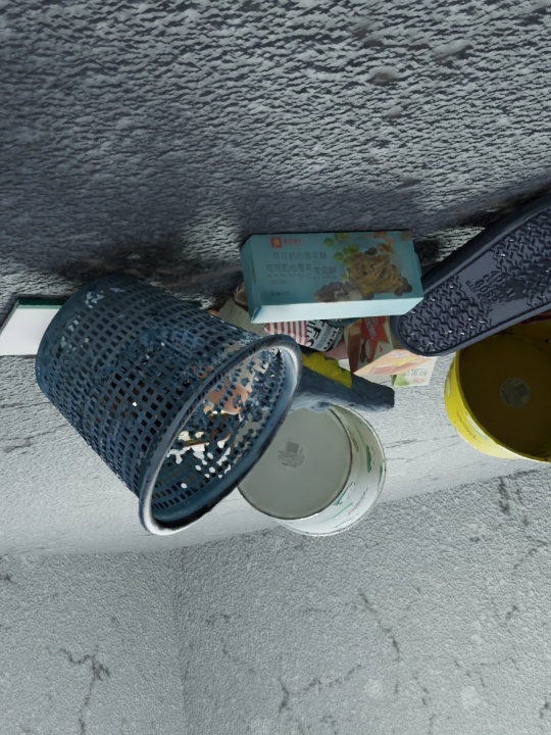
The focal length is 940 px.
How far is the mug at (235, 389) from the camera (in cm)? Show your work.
Edges: (237, 289), (238, 411)
Physical span ≈ 13.8 cm
Span in the image = sqrt((238 - 237)^2 + (411 - 289)^2) = 122 px
Depth = focal length * physical span / span in the image = 940 * 13.8 / 122 = 106.3 cm
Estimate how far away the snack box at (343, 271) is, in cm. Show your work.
Edges: (243, 279), (420, 271)
Physical span ≈ 17.6 cm
Span in the image = sqrt((420 - 243)^2 + (279 - 271)^2) = 177 px
Depth = focal length * physical span / span in the image = 940 * 17.6 / 177 = 93.5 cm
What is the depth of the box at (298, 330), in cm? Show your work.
Edges: (229, 302), (345, 342)
Physical span ≈ 13.5 cm
Span in the image = sqrt((345 - 229)^2 + (342 - 302)^2) = 123 px
Depth = focal length * physical span / span in the image = 940 * 13.5 / 123 = 103.2 cm
